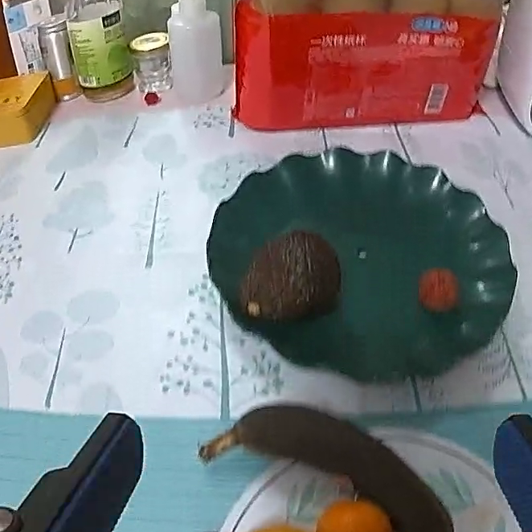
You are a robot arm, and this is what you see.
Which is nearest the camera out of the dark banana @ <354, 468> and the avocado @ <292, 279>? the dark banana
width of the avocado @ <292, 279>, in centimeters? 6.5 cm
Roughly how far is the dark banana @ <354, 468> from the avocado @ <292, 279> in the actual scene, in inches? 4.9 in
